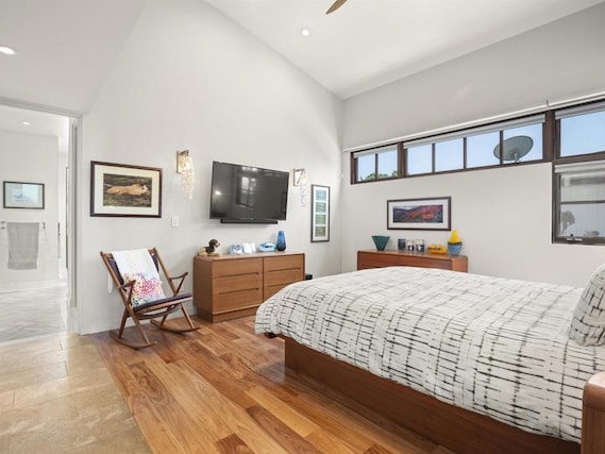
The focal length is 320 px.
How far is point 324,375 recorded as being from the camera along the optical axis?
2108 mm

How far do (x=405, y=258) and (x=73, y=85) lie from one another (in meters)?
3.94

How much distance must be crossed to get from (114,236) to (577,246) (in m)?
4.84

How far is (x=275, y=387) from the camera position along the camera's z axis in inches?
82.4

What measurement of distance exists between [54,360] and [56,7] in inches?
96.9

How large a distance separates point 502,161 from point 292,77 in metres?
3.16

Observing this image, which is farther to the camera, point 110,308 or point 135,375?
point 110,308

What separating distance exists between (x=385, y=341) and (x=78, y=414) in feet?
5.88

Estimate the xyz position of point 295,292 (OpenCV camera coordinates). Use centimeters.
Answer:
(-6, 46, 221)

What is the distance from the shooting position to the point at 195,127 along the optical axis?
382 centimetres

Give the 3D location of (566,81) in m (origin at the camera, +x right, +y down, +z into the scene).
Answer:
(2.81, -1.55, 3.46)

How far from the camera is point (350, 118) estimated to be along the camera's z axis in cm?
558

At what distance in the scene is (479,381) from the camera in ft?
4.30

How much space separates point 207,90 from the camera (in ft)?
12.9

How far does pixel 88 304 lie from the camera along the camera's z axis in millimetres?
3119

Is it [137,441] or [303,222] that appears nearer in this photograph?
[137,441]

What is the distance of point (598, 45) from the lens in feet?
10.8

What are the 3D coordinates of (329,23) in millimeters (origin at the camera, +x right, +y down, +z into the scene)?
(326, -2534, 3964)

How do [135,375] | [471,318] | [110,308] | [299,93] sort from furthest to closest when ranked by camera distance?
[299,93], [110,308], [135,375], [471,318]

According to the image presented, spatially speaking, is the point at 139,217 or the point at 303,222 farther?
the point at 303,222

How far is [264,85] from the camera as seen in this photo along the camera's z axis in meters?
4.55

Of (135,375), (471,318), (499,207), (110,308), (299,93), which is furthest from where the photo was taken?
(299,93)

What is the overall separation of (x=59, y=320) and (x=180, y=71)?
3.17m
